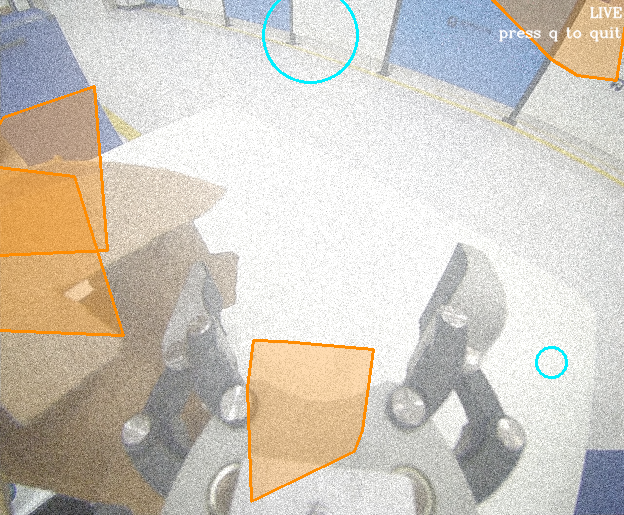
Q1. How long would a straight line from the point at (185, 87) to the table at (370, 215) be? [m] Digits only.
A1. 2.83

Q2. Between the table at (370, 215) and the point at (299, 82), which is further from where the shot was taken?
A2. point at (299, 82)

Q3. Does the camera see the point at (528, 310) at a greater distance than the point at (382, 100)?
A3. Nope

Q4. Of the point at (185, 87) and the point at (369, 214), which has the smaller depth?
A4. point at (369, 214)

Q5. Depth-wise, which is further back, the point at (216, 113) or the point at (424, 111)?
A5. point at (424, 111)

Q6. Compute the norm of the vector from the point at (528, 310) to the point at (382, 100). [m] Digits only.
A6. 2.60

